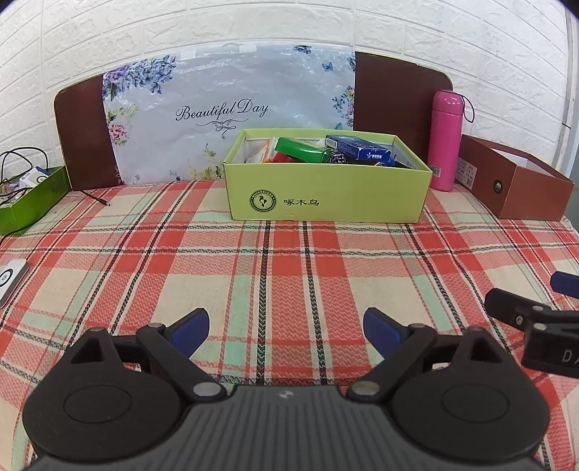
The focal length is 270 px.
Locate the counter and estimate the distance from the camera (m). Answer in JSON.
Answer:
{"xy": [289, 261], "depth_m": 0.313}

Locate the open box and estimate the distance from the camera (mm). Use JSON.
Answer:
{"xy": [327, 197], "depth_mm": 352}

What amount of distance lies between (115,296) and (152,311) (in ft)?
0.20

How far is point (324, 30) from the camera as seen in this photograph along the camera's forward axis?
36.8 centimetres

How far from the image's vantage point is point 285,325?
242mm

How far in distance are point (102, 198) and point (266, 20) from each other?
0.47 m

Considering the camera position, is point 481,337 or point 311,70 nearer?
point 481,337

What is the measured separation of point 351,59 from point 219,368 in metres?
0.50

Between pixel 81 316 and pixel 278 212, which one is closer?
pixel 81 316

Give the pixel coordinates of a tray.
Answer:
(30, 197)

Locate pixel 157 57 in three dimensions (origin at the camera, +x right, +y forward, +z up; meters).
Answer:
(-0.238, 0.369, 0.350)

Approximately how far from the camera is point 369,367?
206 mm

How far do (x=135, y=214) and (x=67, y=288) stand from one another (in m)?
0.17

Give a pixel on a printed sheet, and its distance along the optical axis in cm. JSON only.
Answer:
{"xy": [224, 112], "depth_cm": 44.2}

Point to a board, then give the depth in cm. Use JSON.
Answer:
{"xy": [400, 94], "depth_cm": 41.9}

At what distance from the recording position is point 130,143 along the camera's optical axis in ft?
1.50

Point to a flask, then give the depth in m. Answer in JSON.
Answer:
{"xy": [446, 139], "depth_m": 0.414}

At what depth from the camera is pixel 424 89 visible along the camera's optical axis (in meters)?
0.41

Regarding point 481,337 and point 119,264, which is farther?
point 119,264

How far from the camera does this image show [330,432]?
0.150 ft

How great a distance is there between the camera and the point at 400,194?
13.48 inches

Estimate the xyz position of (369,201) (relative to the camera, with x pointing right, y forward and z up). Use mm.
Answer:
(115, 354, 59)

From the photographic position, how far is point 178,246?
33.3cm
